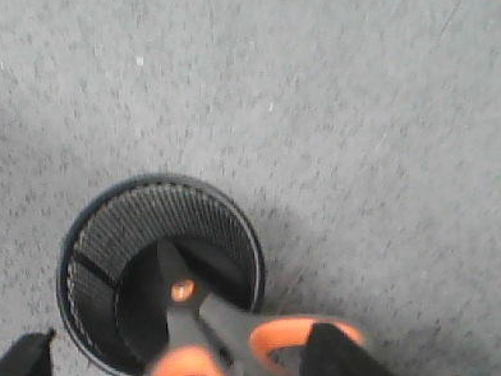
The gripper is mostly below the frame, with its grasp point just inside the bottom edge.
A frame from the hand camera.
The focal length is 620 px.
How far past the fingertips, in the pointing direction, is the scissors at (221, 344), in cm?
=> 10.4
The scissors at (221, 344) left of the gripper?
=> no
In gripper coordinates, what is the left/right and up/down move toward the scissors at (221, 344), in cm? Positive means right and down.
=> [1.7, 6.2]
